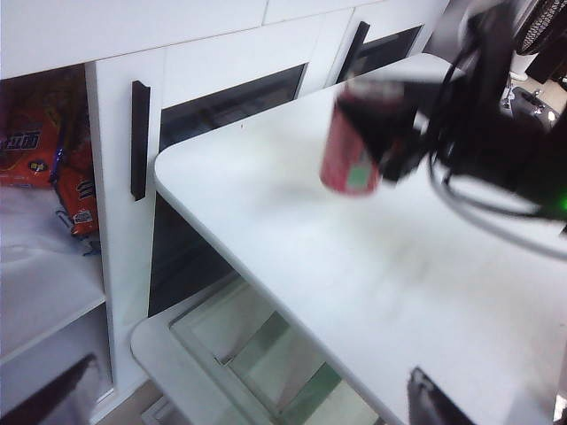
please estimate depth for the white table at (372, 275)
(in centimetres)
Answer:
Somewhere near 40.6 cm.
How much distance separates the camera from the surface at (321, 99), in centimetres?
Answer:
Close to 61.2 cm.
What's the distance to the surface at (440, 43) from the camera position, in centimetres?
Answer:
88.2 cm from the camera.
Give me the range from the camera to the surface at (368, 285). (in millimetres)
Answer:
That's 397 mm.
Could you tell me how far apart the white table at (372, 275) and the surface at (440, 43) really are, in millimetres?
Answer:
Just about 688 mm.
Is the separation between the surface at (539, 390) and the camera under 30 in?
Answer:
yes
